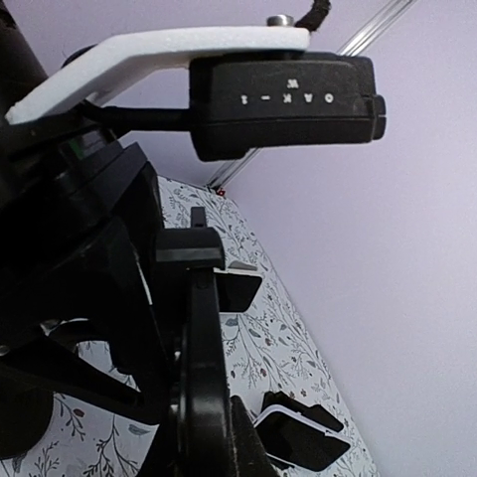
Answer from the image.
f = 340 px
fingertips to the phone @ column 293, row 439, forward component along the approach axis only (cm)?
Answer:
16.2 cm
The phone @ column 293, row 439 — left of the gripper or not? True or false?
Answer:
False
